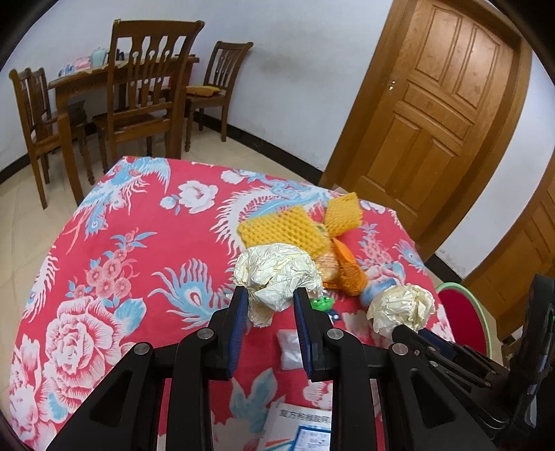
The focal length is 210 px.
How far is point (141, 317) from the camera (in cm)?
15.7
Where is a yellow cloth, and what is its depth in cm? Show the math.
Location: (291, 226)
Endpoints: (243, 221), (322, 235)
Size in the image = √((322 - 243)² + (235 - 221)²) = 80 px
True size ≈ 9.3 cm
Depth = focal length × true size / size in the image = 210 × 9.3 / 80 = 24.4 cm
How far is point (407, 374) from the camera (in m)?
0.048
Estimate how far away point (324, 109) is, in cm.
123.9
